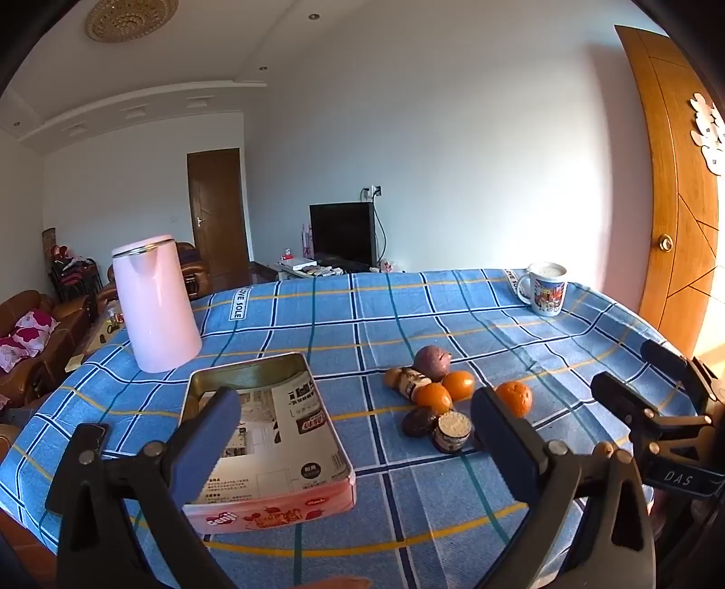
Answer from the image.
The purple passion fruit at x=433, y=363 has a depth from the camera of 31.5 centimetres.
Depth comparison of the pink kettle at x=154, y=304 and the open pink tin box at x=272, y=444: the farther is the pink kettle.
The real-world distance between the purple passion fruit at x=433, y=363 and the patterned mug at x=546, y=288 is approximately 35.0 centimetres.
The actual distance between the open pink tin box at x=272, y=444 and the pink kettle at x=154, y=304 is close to 28.8 centimetres.
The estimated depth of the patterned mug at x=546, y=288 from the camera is 46.5 centimetres.
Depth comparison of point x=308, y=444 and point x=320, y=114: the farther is point x=320, y=114.
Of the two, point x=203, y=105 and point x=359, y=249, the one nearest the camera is point x=359, y=249.
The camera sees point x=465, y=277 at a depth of 58.5 centimetres.
